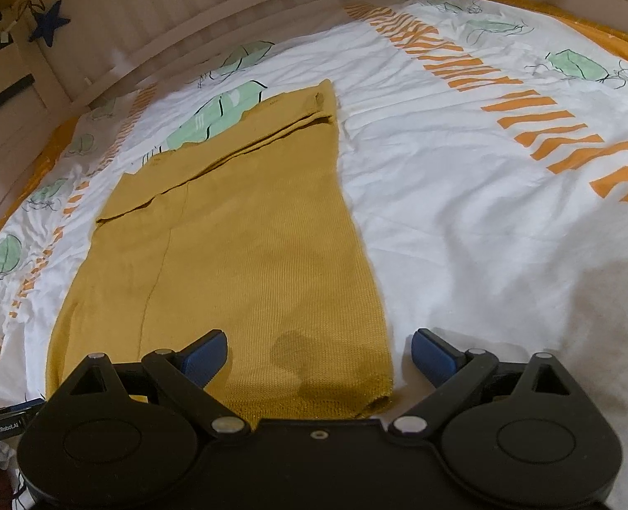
[INFO] the point at x=207, y=13 camera distance (millimeters): 902
[INFO] farther target (the point at x=85, y=274, the point at x=564, y=292): point at x=85, y=274
[INFO] distance from the point at x=158, y=314 to the point at x=131, y=280 (millimeters): 82
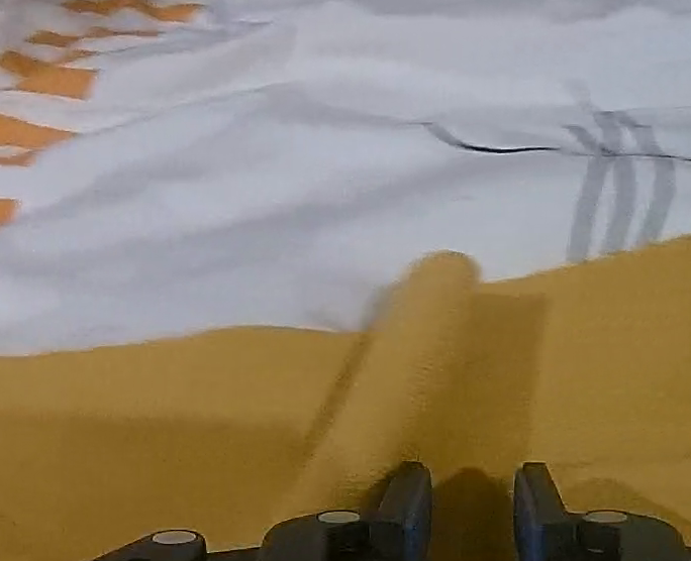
[INFO] the point at x=321, y=323 camera distance (millimeters): 209
[INFO] farther target (the point at x=103, y=128, the point at x=286, y=549): point at x=103, y=128
[INFO] distance from the point at x=286, y=549 to the point at x=103, y=128 (millimeters): 251
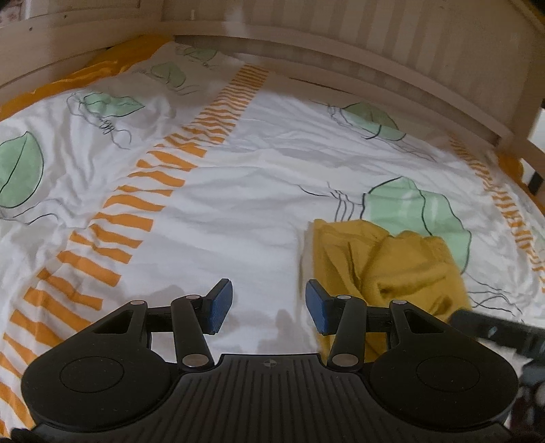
[INFO] the point at x=466, y=94 camera distance (millimeters): 823
[INFO] farther target (the point at x=228, y=191, the point at x=346, y=178): point at x=346, y=178
[INFO] distance from the point at x=346, y=178 to the point at x=390, y=127 (millimeters): 477
